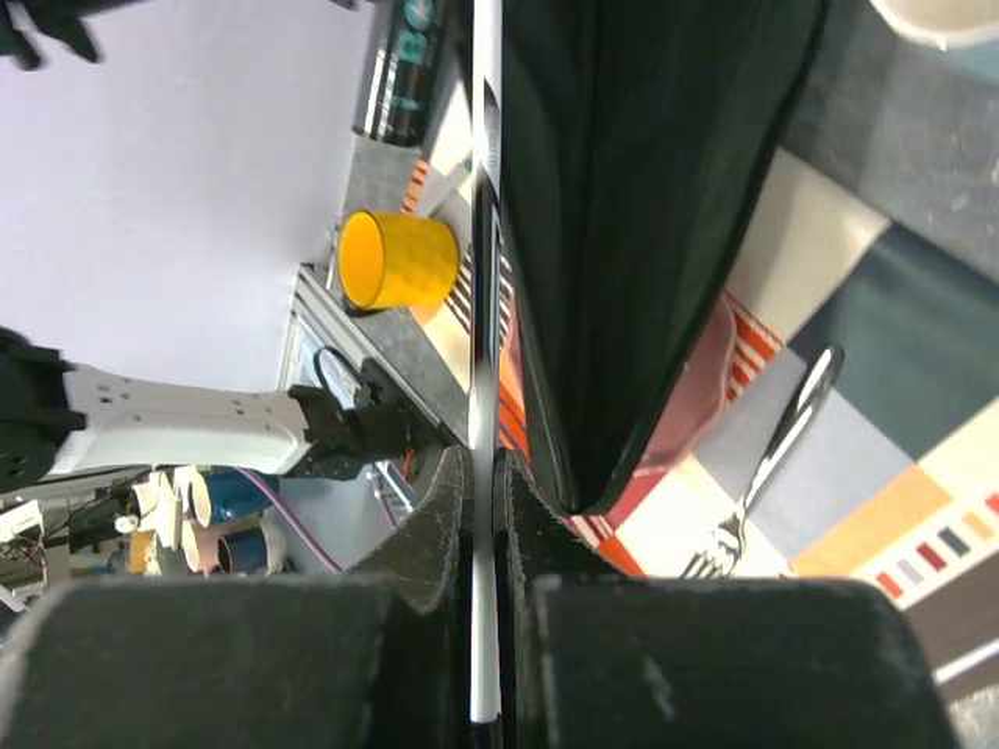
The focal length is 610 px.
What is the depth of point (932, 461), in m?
0.310
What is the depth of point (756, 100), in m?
0.349
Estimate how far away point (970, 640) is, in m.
0.306
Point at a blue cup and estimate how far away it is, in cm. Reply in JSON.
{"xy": [241, 550], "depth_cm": 92.4}
